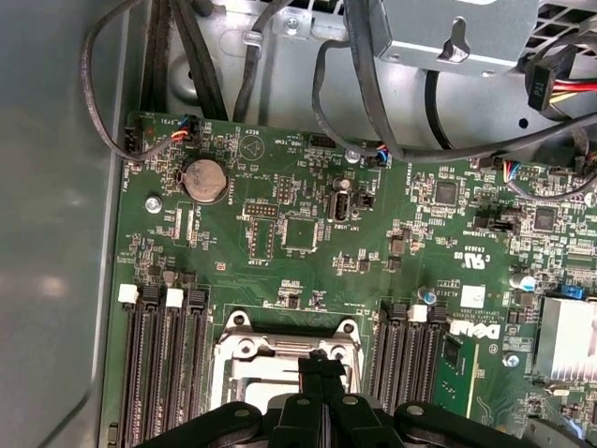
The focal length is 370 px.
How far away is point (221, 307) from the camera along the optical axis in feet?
0.60

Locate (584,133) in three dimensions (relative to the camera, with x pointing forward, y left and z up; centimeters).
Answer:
(19.2, -14.9, 4.7)

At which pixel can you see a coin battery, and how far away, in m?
(203,180), 0.175 m

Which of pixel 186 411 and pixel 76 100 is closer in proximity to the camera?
pixel 76 100

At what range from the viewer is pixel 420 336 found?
0.616 feet

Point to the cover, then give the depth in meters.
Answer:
(244, 347), 0.180 meters

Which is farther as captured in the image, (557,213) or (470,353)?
(557,213)

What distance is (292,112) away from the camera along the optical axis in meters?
0.20

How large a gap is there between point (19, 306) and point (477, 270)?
20.1 centimetres

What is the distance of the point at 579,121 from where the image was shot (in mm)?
176

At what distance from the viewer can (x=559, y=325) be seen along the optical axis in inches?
7.47

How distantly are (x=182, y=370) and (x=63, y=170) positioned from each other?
0.11 m

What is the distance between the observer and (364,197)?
18.1 cm

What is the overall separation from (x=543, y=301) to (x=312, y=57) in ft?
0.60

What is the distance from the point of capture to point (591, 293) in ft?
0.67

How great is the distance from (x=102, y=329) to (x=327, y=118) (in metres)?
0.15

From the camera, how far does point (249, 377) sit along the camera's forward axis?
0.18m

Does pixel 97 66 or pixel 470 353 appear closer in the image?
pixel 97 66

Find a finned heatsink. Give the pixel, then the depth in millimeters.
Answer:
(564, 336), 192 millimeters

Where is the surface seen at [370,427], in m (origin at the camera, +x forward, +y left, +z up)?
(0.093, -0.018, -0.052)
